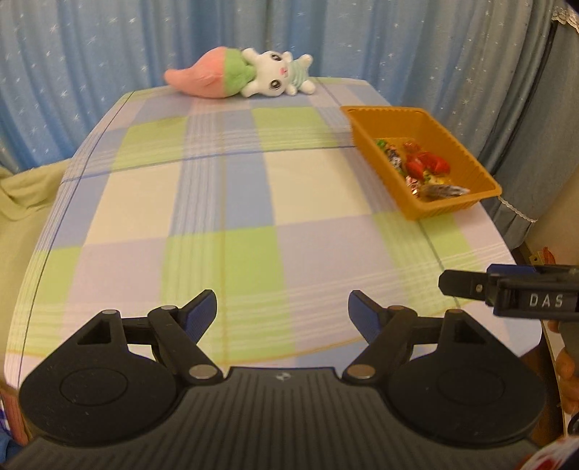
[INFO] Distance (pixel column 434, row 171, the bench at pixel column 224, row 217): 38cm
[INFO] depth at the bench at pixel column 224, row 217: 38cm
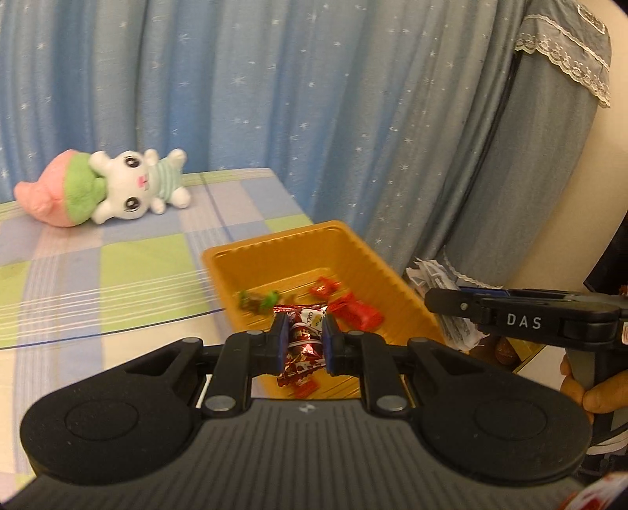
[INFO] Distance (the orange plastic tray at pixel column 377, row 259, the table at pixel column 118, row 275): 37cm
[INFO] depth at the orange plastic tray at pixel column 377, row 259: 39cm
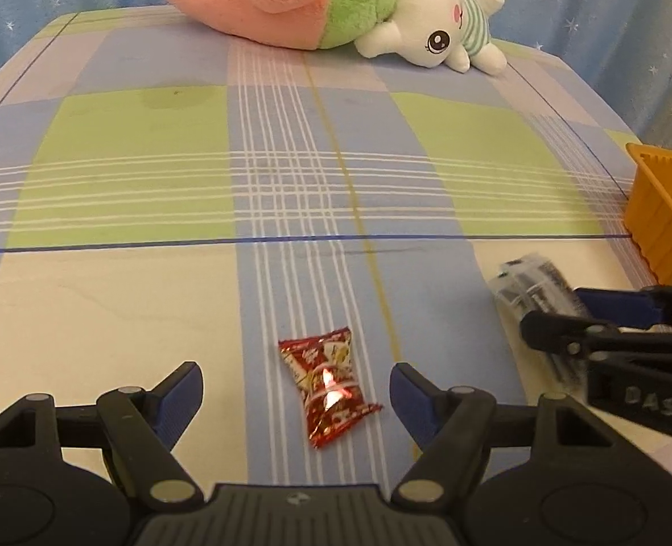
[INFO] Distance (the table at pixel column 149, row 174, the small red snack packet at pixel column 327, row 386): 18cm
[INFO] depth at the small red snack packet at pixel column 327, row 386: 18cm
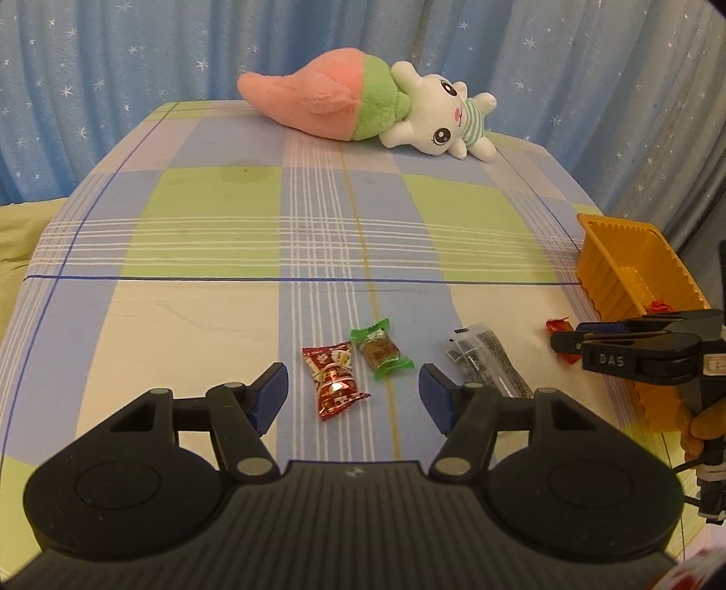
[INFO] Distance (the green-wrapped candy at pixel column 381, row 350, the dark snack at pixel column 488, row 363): 8cm
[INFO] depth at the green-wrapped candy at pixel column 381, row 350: 24cm
